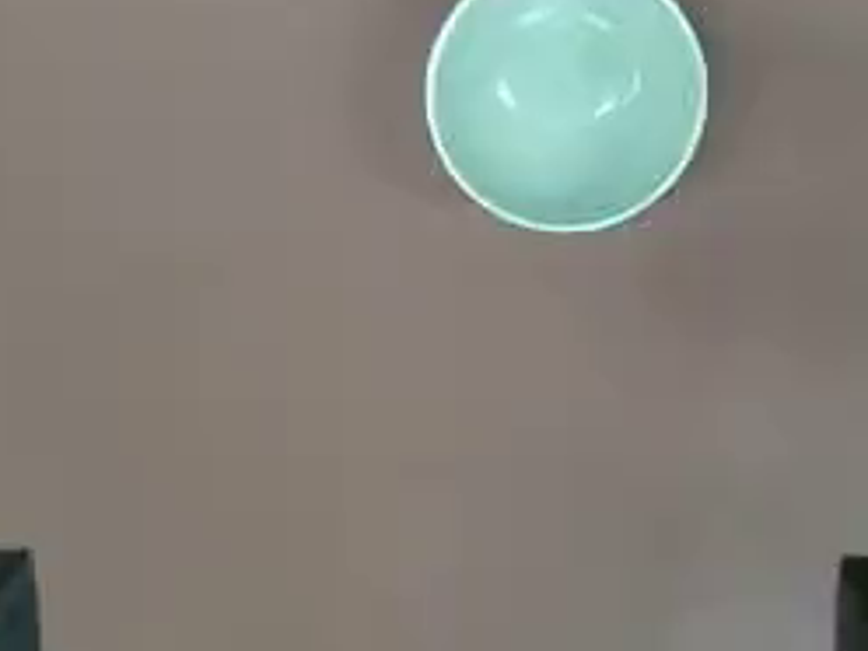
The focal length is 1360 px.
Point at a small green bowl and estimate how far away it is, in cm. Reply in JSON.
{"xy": [568, 64], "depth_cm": 61.5}
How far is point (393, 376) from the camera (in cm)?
65.8
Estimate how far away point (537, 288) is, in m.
0.651
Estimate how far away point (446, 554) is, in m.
0.677
